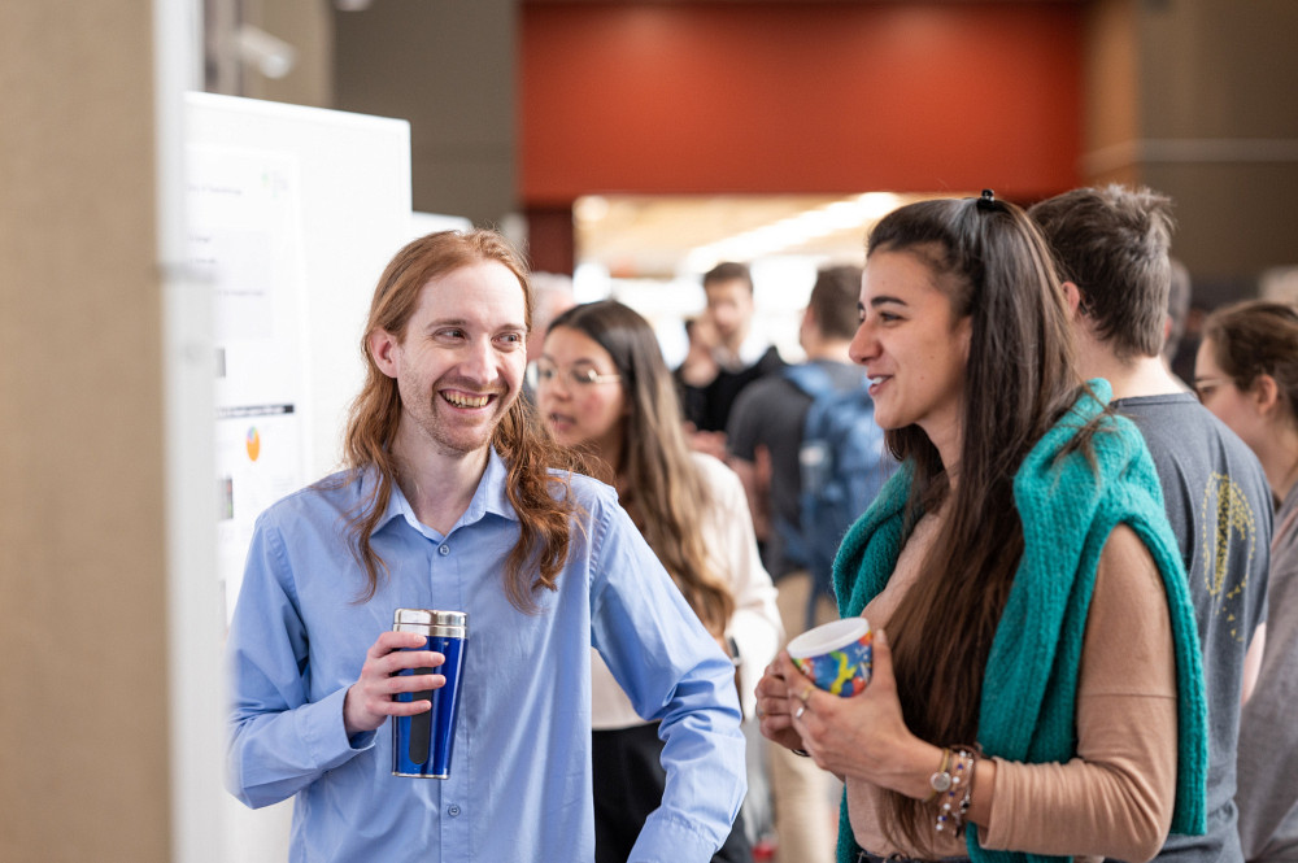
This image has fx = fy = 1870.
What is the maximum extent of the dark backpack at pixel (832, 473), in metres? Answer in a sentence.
The longest measurement of the dark backpack at pixel (832, 473) is around 0.528 m.
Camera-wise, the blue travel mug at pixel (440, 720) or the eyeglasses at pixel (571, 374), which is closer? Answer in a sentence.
Looking at the blue travel mug at pixel (440, 720) and the eyeglasses at pixel (571, 374), the camera sits closer to the blue travel mug.
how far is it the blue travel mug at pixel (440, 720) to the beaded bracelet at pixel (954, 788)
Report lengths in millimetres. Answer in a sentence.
Going straight from the blue travel mug at pixel (440, 720) to the beaded bracelet at pixel (954, 788) covers 466 mm.
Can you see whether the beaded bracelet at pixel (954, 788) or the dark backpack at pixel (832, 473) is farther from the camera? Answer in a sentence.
Of the beaded bracelet at pixel (954, 788) and the dark backpack at pixel (832, 473), the one with the larger depth is the dark backpack.
